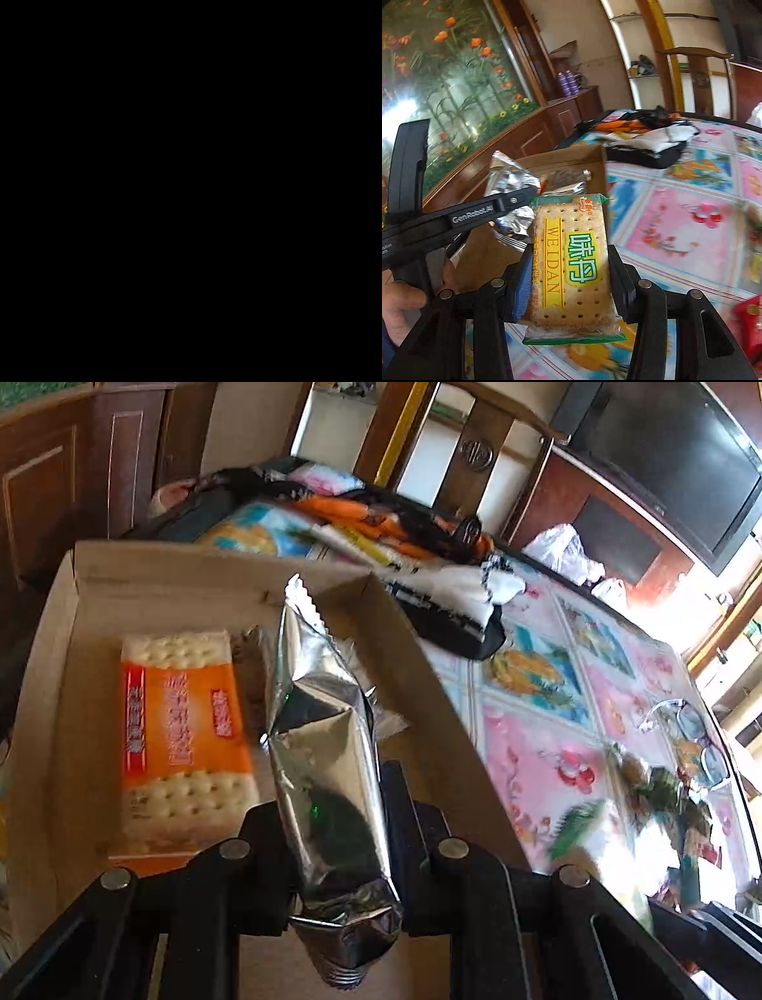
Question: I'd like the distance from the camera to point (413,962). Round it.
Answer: 15 cm.

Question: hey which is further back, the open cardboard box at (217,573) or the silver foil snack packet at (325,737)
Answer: The open cardboard box.

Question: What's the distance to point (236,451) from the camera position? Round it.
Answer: 130 cm.

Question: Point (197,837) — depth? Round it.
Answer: 13 cm.

